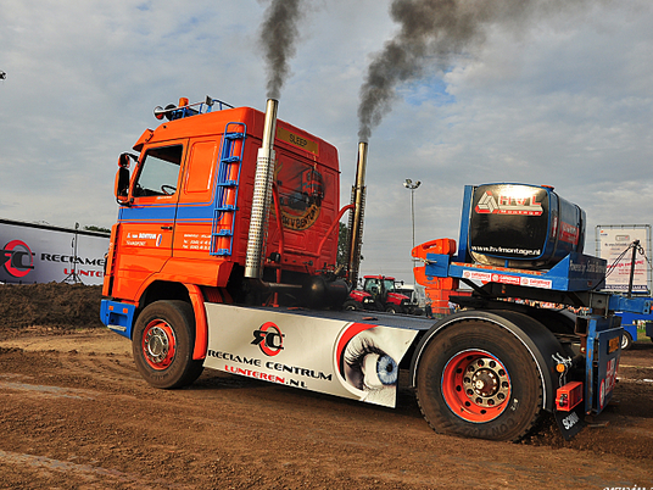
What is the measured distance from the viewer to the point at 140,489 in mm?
3295

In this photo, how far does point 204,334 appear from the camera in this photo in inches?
254

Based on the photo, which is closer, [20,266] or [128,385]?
[128,385]

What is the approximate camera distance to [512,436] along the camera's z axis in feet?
14.6

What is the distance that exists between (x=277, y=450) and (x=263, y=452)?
4.9 inches

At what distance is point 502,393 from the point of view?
15.1ft

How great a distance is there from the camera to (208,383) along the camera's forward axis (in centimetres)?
737

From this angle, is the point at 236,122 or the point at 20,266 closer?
the point at 236,122

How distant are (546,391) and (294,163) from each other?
4419 millimetres

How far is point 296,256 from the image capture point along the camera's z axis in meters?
7.14

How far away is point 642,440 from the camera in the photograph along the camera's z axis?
4.62 meters

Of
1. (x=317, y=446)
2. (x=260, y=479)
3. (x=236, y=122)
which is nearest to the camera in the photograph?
(x=260, y=479)

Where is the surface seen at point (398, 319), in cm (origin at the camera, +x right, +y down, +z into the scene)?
(90, 93, 623)

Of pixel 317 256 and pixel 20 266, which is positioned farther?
pixel 20 266

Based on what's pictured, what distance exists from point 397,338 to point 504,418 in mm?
1221

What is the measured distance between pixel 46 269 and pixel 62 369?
1481 cm

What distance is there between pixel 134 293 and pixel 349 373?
3616 millimetres

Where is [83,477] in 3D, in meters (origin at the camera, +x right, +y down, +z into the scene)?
(-1.71, 1.63, 3.46)

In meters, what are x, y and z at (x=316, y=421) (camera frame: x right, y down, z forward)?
(-0.11, 1.88, 5.33)

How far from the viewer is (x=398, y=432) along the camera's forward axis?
4972 mm

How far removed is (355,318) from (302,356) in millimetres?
776

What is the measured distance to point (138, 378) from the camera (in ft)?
24.6

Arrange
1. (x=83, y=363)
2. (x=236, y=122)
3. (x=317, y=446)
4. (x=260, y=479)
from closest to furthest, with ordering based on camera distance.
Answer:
(x=260, y=479) → (x=317, y=446) → (x=236, y=122) → (x=83, y=363)
